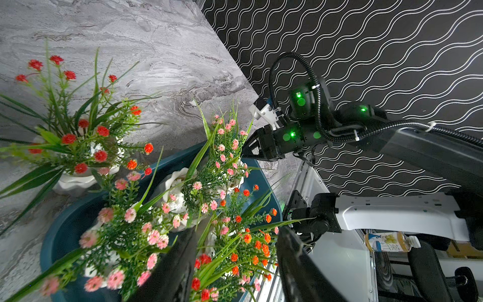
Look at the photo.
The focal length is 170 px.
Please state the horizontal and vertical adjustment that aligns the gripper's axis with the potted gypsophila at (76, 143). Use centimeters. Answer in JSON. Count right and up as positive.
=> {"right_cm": -14.9, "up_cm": 1.9}
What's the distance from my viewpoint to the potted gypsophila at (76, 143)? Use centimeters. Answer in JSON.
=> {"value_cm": 15.5}
